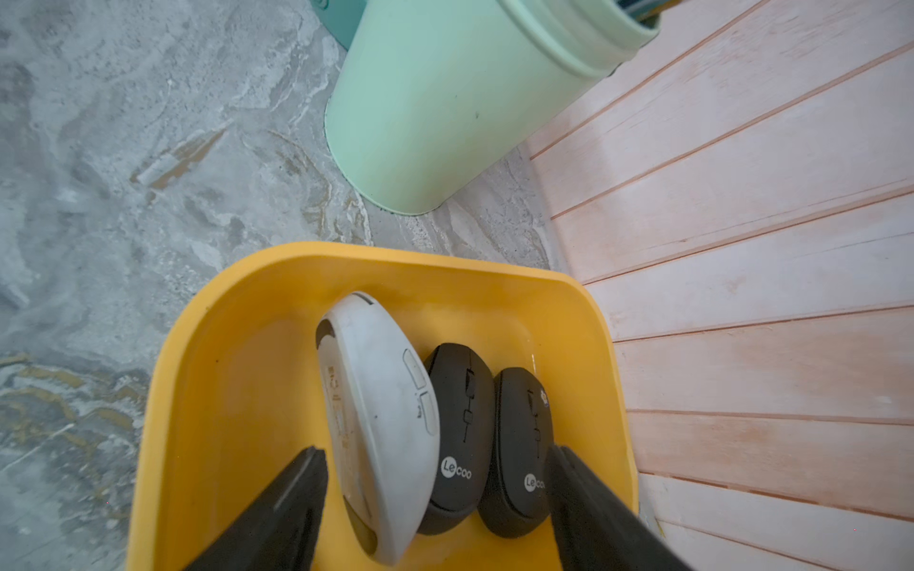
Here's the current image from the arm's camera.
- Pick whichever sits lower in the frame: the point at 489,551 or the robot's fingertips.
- The point at 489,551
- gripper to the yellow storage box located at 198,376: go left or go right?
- Left
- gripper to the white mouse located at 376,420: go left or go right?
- Left
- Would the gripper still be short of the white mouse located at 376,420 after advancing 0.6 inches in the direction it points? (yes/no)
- Yes
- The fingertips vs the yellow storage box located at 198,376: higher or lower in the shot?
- Lower
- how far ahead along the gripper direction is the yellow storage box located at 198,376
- 2.7 centimeters
